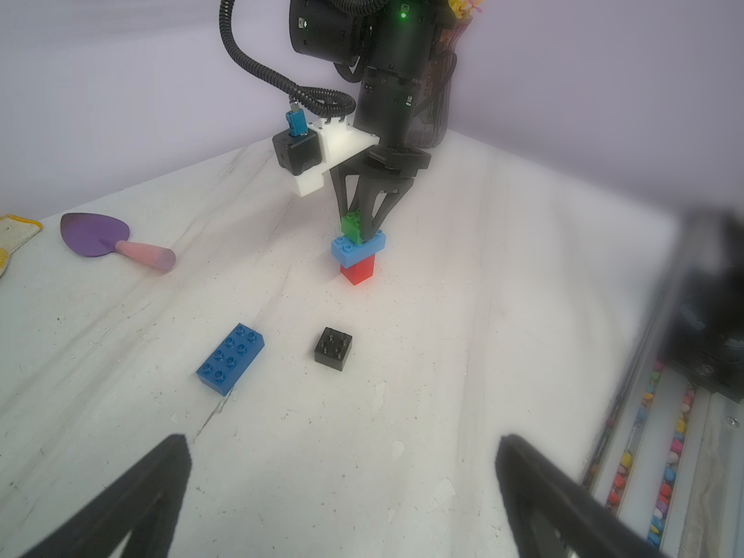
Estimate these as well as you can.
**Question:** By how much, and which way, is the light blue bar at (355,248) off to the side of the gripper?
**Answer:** Approximately 0.7 cm to the right.

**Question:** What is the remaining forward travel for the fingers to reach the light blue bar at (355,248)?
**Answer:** 29.3 cm forward.

